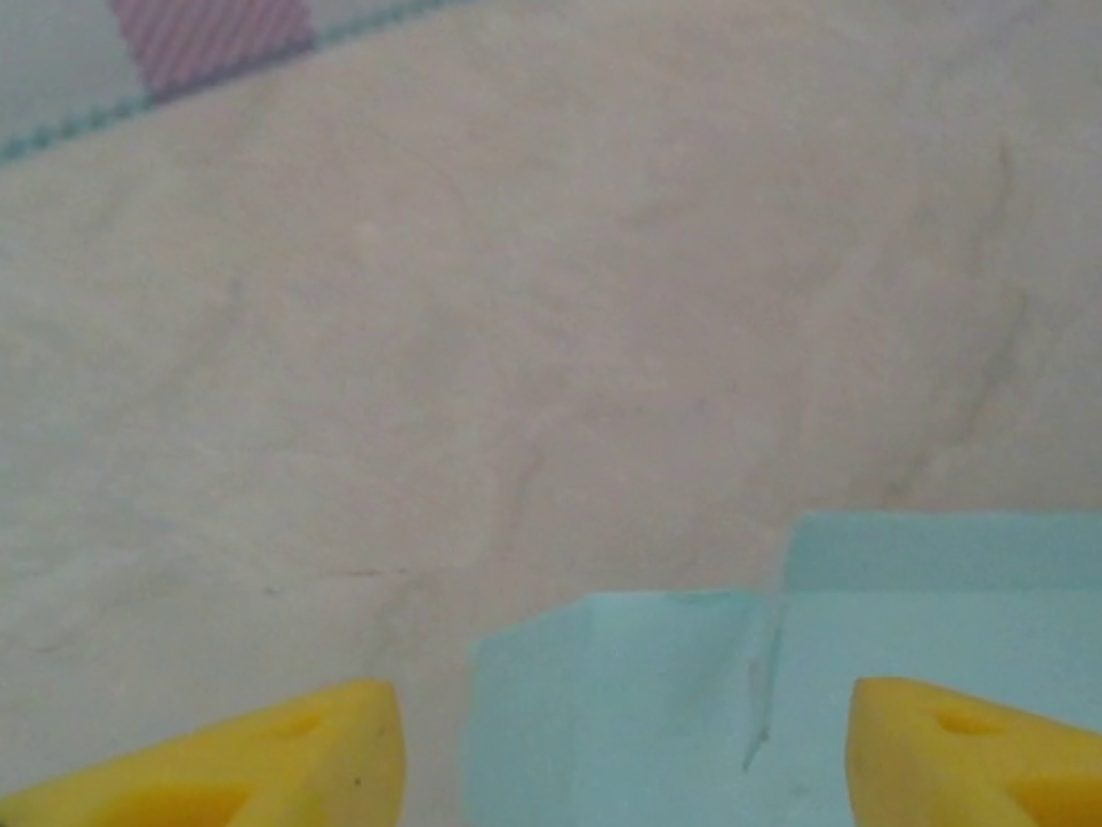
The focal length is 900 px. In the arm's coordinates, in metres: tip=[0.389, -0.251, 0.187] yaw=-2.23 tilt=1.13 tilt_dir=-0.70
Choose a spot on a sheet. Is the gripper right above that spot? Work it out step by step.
Sheet: pixel (994, 637)
Spot straight below the gripper: below the image
Offset right in the image ~ 0.103 m
Offset up in the image ~ 0.060 m
Image right, in the arm's axes = (cos(yaw), sin(yaw)) = (cos(-2.23), sin(-2.23)) = (-0.612, -0.790)
Image up, in the arm's axes = (-sin(yaw), cos(yaw)) = (0.790, -0.612)
Move = offset right * image right + offset up * image up = 0.103 * (-0.612, -0.790) + 0.060 * (0.790, -0.612) = (-0.016, -0.118) m
New position = tip + move = (0.389, -0.251) + (-0.016, -0.118) = (0.373, -0.369) m
Length of the move = sqrt((-0.016)**2 + (-0.118)**2) = 0.119 m
Lined up (within 0.02 m)? 0.119 >= 0.02, so no
